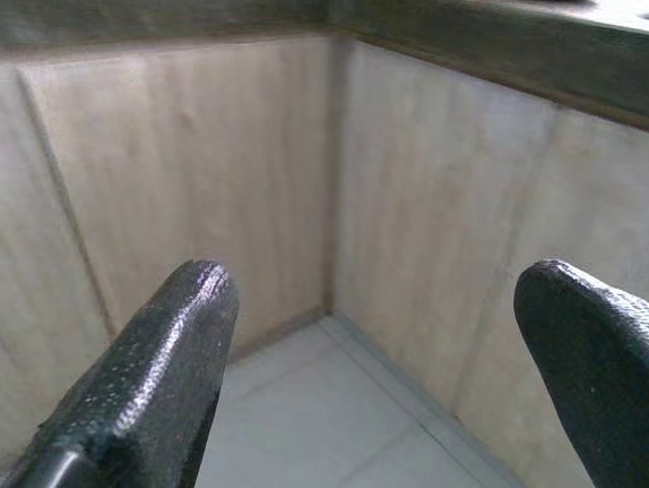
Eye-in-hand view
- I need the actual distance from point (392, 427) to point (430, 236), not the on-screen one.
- Looks like 16.2 inches.
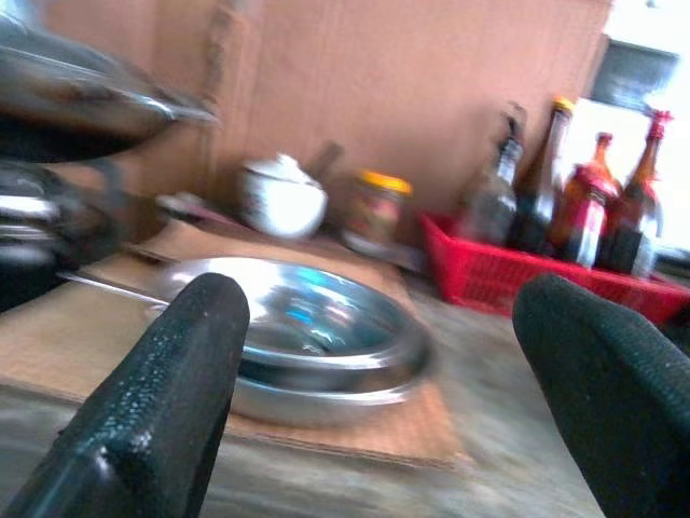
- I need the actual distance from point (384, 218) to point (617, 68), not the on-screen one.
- Looks like 17.1 inches.
